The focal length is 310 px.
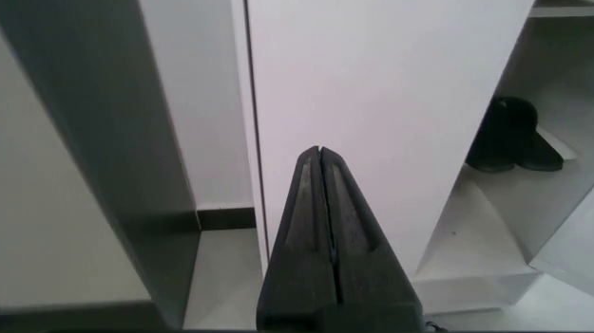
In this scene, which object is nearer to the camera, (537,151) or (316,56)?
(316,56)

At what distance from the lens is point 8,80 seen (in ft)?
0.80

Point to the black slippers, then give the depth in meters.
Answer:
(512, 137), 0.442 meters

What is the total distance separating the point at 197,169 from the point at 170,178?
0.10 metres

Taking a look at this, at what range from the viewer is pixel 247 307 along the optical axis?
59.6cm

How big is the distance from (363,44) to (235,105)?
34.0 centimetres

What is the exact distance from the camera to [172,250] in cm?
53.3

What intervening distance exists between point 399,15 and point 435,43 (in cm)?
4.1

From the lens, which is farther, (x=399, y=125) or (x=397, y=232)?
(x=397, y=232)

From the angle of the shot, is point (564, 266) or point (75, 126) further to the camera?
point (564, 266)

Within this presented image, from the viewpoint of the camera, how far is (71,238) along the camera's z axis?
36.4 centimetres

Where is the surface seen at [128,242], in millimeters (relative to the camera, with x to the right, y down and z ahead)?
(-209, 94, 386)

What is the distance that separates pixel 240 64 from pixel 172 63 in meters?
0.31

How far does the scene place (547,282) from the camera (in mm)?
632

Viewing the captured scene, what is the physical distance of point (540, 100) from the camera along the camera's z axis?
1.659 ft

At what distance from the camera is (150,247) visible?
0.44 m

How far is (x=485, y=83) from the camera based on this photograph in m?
0.29

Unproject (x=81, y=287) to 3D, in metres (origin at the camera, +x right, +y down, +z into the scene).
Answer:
(-0.301, 0.169, 0.430)
